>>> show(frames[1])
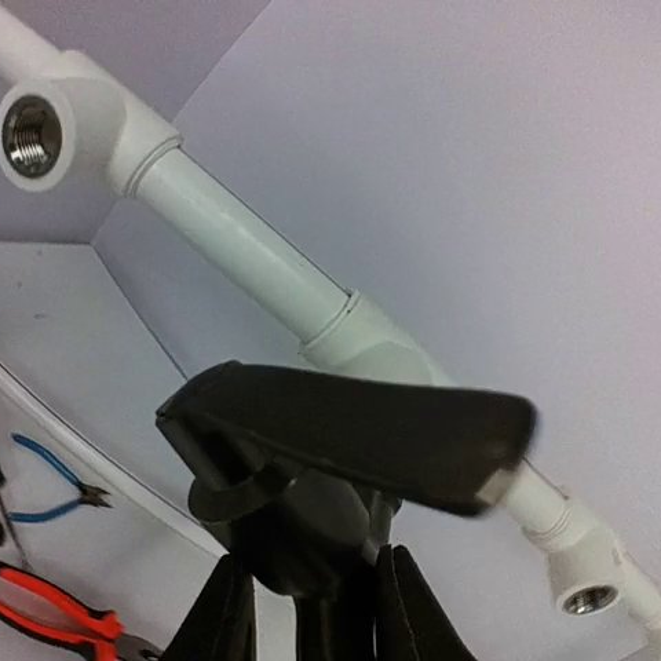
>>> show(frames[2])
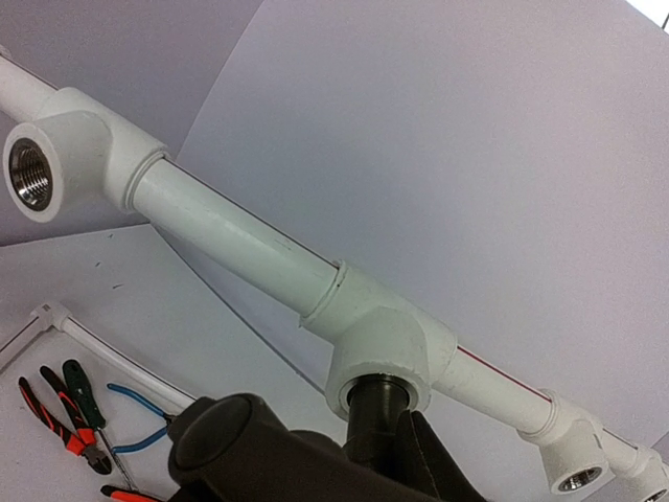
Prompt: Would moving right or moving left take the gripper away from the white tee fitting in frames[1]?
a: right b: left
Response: a

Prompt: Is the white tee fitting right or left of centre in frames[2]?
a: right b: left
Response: a

